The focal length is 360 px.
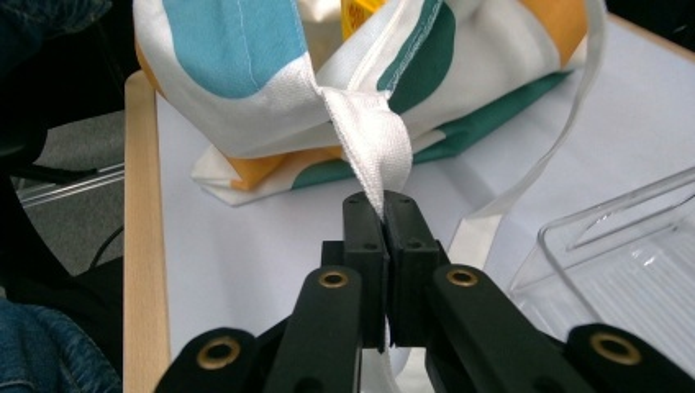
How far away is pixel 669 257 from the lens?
223 millimetres

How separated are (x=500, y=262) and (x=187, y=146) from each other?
26.9 cm

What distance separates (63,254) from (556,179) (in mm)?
1289

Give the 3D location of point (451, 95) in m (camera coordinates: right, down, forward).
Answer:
(0.072, -0.070, 0.244)

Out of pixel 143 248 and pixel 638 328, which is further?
pixel 143 248

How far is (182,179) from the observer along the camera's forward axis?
291mm

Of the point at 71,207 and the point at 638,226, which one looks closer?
the point at 638,226

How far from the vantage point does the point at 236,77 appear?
0.432 feet

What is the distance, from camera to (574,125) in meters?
0.30

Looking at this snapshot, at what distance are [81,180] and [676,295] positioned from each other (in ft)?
5.00

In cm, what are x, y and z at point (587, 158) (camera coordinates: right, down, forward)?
(19.1, -3.1, 27.9)

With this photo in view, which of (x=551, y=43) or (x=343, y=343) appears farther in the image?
(x=551, y=43)

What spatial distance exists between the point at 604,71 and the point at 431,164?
220mm

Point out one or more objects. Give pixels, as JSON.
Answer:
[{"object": "bag", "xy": [328, 90]}]

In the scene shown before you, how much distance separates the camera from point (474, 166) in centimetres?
28.1

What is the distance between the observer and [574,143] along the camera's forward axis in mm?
290

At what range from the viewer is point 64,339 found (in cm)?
28.1

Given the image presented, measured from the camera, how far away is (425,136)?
0.879 ft
